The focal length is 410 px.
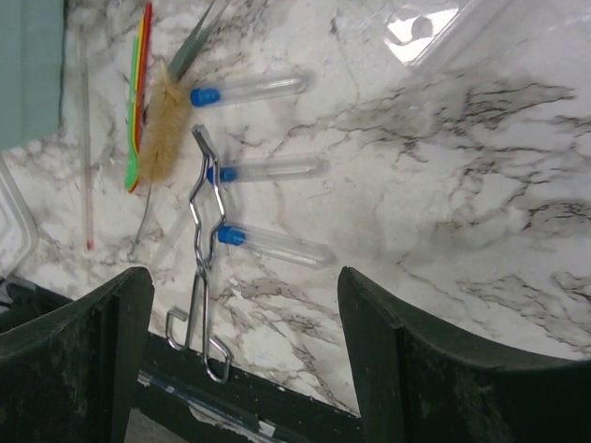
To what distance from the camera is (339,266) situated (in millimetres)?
255

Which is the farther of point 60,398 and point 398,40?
point 398,40

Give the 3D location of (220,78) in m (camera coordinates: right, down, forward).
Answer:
(-0.049, -0.092, 0.259)

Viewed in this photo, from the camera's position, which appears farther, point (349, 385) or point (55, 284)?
point (55, 284)

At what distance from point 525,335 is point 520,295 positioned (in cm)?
2.1

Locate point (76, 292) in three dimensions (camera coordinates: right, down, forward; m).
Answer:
(-0.267, 0.087, 0.469)

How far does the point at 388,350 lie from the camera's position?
0.092m

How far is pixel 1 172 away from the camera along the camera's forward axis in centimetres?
46.7

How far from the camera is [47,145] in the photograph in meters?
0.400

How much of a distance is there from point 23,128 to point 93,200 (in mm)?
88

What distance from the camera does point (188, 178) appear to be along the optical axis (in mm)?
303

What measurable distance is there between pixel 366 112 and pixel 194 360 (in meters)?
0.279

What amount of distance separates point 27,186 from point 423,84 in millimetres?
459

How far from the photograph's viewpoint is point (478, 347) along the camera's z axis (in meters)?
0.079

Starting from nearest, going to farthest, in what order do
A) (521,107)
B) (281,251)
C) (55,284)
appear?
(521,107) → (281,251) → (55,284)

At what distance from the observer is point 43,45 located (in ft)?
1.032

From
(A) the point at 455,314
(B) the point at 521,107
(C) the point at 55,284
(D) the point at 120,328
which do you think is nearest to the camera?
(D) the point at 120,328

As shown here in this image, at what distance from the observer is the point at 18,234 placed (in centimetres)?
47.6

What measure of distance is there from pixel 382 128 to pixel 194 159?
14.3cm

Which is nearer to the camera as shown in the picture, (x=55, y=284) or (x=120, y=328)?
(x=120, y=328)

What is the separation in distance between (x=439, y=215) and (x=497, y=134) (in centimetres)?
4.7

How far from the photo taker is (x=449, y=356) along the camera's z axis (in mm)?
68

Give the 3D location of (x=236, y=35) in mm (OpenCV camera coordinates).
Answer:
(-36, -113, 243)
